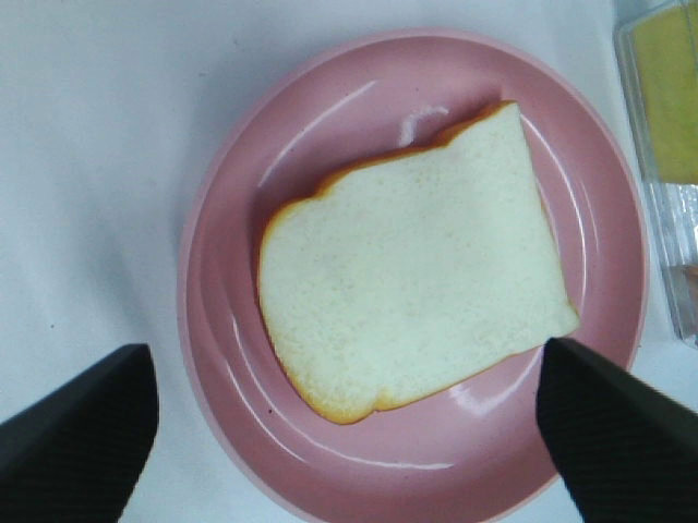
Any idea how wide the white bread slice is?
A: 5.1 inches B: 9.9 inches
A
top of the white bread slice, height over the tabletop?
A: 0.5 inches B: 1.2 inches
B
